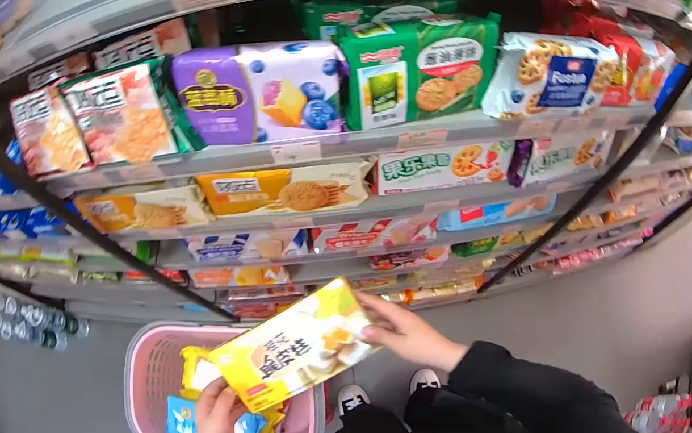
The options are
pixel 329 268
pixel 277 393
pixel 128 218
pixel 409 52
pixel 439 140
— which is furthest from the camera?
pixel 329 268

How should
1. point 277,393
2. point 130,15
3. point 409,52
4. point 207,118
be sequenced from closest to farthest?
point 130,15 → point 409,52 → point 207,118 → point 277,393

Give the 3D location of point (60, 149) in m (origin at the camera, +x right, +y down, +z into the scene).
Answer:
(-0.344, -0.069, 0.311)

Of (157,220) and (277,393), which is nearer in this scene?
(277,393)

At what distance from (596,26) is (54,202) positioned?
0.819 m

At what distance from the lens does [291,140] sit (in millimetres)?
347

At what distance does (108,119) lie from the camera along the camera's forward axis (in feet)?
0.966

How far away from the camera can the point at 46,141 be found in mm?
304

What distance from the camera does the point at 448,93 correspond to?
0.342 metres

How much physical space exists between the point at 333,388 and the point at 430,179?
1.045 m

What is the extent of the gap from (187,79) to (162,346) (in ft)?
2.209

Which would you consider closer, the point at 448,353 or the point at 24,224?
the point at 448,353

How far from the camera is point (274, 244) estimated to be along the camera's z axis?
629 mm

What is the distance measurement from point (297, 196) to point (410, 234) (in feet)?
0.857

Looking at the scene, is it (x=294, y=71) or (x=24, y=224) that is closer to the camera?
(x=294, y=71)

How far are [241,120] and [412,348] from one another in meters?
0.316

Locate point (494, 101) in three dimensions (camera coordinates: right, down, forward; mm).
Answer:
(172, -126, 358)

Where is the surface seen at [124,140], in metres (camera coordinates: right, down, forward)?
(-0.240, -0.076, 0.316)

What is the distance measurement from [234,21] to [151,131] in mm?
221

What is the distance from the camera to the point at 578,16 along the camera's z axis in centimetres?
32.9

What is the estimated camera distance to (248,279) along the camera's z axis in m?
0.799

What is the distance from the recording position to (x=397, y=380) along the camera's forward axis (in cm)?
122.6

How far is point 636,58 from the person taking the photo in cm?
31.4
